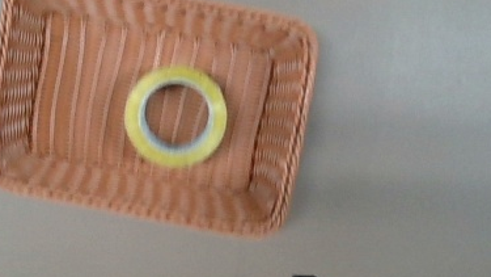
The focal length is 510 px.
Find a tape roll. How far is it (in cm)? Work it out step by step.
Location: (174, 156)
Opposite edges: (125, 116), (227, 116)
Apparent size = 227 − 125 = 102 px
Actual size ≈ 11.7 cm
Depth = focal length × actual size ÷ apparent size = 510 × 11.7 ÷ 102 = 58.5 cm
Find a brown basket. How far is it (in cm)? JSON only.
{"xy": [79, 36], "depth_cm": 60.6}
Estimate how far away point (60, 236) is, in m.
0.62
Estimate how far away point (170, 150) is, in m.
0.59
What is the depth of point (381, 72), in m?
0.61
